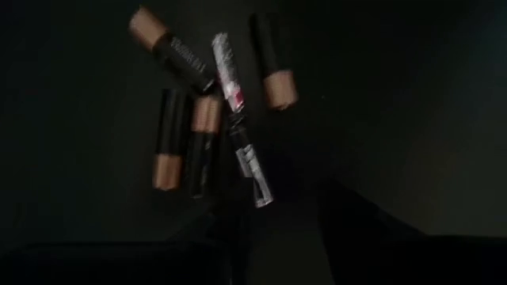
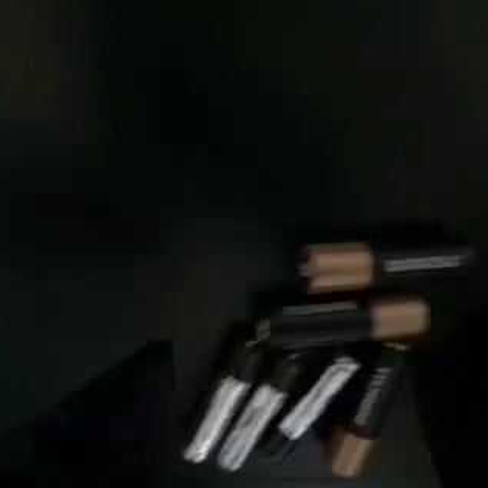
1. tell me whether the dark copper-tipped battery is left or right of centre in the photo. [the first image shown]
left
